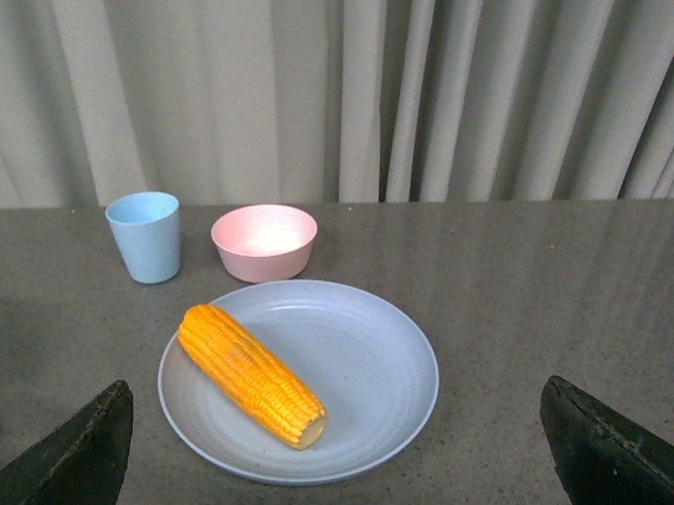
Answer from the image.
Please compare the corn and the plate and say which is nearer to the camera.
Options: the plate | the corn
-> the corn
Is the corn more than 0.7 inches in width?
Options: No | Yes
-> Yes
